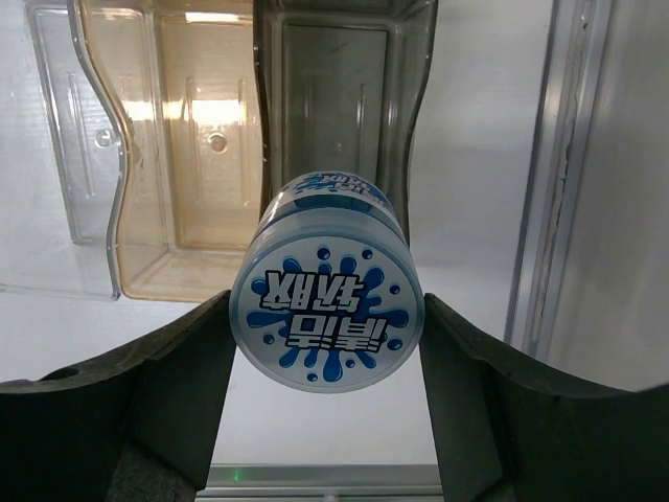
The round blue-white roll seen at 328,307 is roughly 5.6 centimetres across.
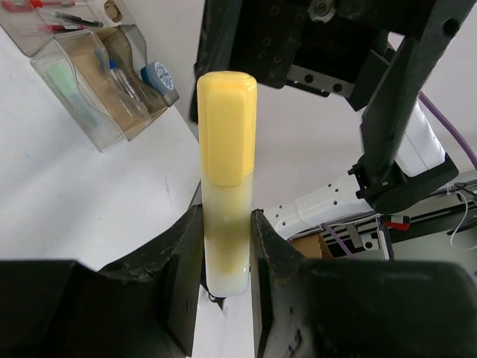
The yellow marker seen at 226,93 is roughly 2.2 centimetres across.
